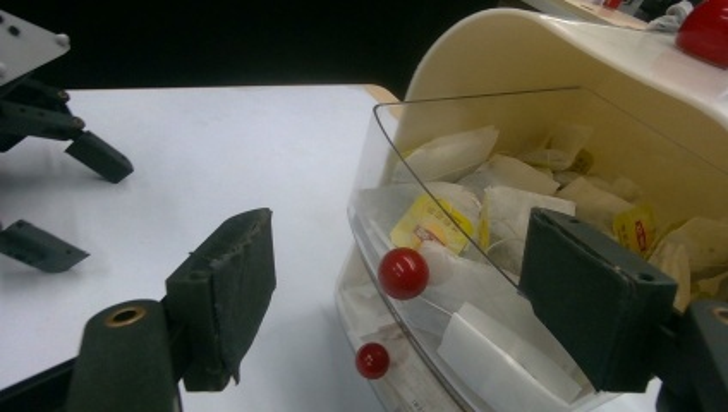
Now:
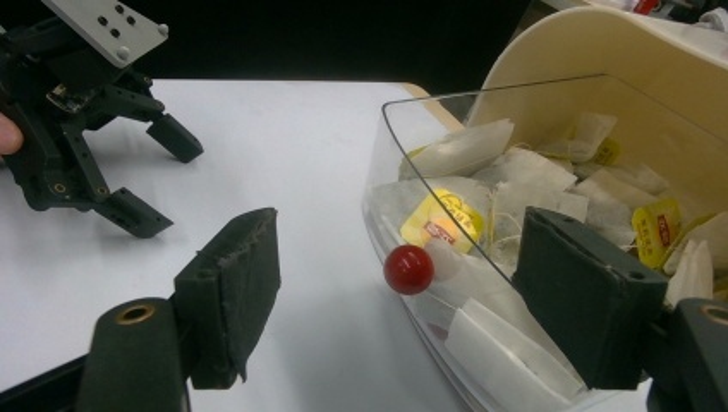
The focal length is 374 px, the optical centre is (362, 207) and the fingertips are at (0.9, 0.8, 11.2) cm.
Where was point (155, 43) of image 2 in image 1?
[52, 56]
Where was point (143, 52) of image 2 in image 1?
[34, 66]
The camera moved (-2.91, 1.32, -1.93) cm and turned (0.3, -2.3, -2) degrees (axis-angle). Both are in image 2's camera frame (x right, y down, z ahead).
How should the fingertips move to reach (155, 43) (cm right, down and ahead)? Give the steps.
In image 1: (52, 56)
Lens distortion: small
With the camera's turn undone = (52, 56) rotated by (-0.3, 2.3, 2) degrees = (82, 53)
Parallax in x = 82 − 155 = -73 px
Pixels from centre = 82 − 362 = -280 px
Depth = (focal length × move right − pixels from centre × move ahead) / parallax = (374 × (-2.91) − (-280) × (-1.93)) / (-73) = (-1088.34 − 540.4) / (-73) = -1628.74 / (-73) = 22.3 cm
Right of the camera ≈ -12.5 cm
Down from the camera ≈ -9.9 cm
Offset = (right, down, depth) − fingertips = (-12.5, -9.9, 22.3) − (0.9, 0.8, 11.2) = (-13.4, -10.7, 11.1) cm
Would closing now pinch that exact spot? no
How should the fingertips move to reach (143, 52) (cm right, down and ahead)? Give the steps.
In image 1: (34, 66)
Lens distortion: small
With the camera's turn undone = (34, 66) rotated by (-0.3, 2.3, 2) degrees = (65, 62)
Parallax in x = 65 − 143 = -78 px
Pixels from centre = 65 − 362 = -297 px
Depth = (focal length × move right − pixels from centre × move ahead) / parallax = (374 × (-2.91) − (-297) × (-1.93)) / (-78) = (-1088.34 − 573.21) / (-78) = -1661.55 / (-78) = 21.3 cm
Right of the camera = (x − centre x) × depth / focal length = (143 − 362) × 21.3 / 374 = -12.5 cm
Down from the camera = (y − centre y) × depth / focal length = (52 − 207) × 21.3 / 374 = -8.8 cm
Offset = (right, down, depth) − fingertips = (-12.5, -8.8, 21.3) − (0.9, 0.8, 11.2) = (-13.4, -9.6, 10.1) cm
Would closing now pinch that exact spot? no
